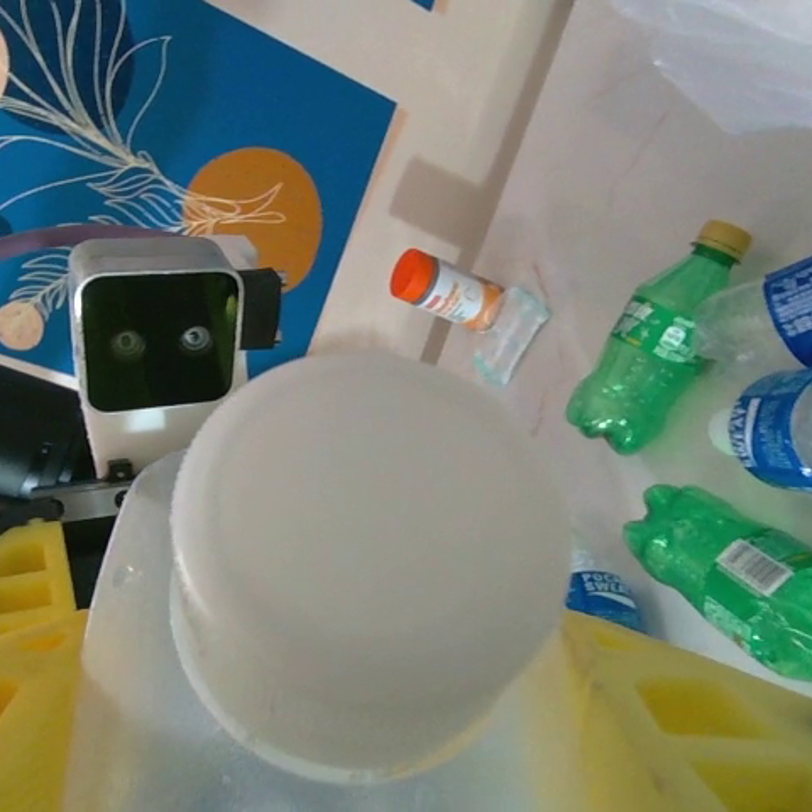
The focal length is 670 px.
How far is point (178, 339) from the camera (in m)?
0.18
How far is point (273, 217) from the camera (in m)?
0.74
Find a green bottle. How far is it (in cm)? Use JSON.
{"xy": [647, 367], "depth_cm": 42.3}
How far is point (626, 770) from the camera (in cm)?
6.4
